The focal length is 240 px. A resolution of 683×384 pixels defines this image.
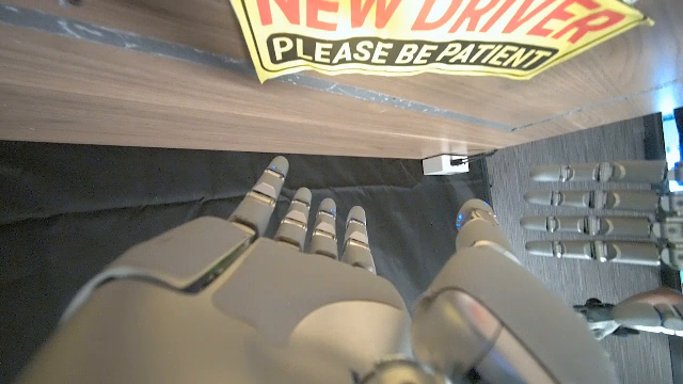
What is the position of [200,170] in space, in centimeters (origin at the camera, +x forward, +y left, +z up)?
(39.6, 24.3, 4.7)

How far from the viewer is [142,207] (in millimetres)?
354

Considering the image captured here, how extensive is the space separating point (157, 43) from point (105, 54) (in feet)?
0.133

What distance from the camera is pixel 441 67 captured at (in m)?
0.212

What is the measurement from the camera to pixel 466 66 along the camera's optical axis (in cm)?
21.5

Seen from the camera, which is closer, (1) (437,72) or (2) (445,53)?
(2) (445,53)

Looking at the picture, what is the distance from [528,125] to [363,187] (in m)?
0.352

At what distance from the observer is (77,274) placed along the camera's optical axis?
1.034 feet

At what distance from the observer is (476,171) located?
876 millimetres

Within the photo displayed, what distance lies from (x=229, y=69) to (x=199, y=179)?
0.261m

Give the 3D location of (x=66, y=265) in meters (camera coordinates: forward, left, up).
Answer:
(0.310, 0.365, -0.078)

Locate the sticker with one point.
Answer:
[428, 31]

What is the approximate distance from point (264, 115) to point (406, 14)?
19.7cm

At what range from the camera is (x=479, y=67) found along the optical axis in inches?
8.58

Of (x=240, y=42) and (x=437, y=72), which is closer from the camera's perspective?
(x=240, y=42)

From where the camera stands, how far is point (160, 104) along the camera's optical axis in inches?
9.18

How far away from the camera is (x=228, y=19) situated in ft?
0.469

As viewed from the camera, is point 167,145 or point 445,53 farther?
point 167,145
